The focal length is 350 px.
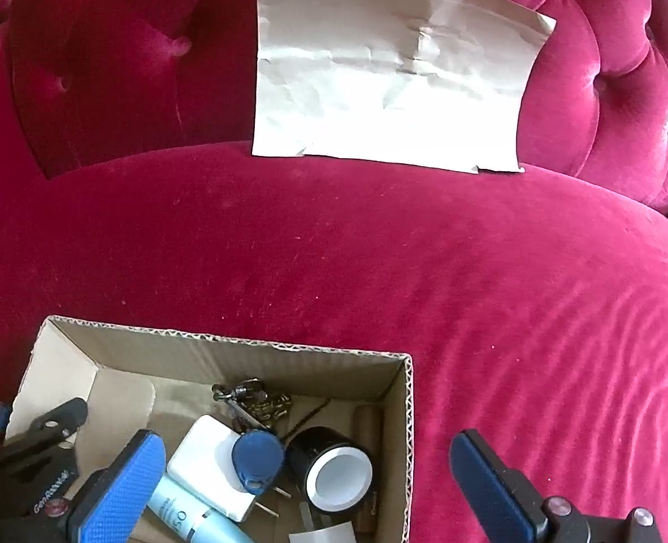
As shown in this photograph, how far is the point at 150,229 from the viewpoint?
294mm

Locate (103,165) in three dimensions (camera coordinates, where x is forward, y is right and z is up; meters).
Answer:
(0.380, -0.303, 0.158)

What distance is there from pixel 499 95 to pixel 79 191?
52.3cm

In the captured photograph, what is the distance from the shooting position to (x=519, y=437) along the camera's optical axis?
7.55 inches

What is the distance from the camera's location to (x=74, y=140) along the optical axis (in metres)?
0.381

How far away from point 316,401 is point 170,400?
0.096 metres

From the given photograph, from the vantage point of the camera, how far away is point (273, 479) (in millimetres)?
146

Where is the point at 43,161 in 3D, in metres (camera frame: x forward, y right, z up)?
(0.393, -0.452, 0.203)

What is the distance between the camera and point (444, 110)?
0.359m

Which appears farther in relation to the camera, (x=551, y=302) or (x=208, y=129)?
(x=208, y=129)

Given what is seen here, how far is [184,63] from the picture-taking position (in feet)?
1.105

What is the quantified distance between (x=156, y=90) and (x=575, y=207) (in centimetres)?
52.1

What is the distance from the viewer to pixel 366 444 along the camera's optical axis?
0.589ft

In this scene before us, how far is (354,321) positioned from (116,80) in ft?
1.382

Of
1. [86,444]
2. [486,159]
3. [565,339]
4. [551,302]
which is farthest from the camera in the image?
[486,159]

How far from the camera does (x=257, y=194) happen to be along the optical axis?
0.320 metres

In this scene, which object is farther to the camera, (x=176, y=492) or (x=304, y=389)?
(x=304, y=389)

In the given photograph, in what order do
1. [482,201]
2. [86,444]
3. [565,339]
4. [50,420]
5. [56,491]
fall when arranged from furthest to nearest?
[482,201]
[565,339]
[86,444]
[50,420]
[56,491]

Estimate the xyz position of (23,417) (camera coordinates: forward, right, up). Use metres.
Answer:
(0.124, -0.176, -0.074)

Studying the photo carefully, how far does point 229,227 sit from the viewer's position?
29.2 cm

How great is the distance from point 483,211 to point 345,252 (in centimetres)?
15.1

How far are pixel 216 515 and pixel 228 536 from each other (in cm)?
1.3

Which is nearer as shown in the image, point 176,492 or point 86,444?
point 176,492
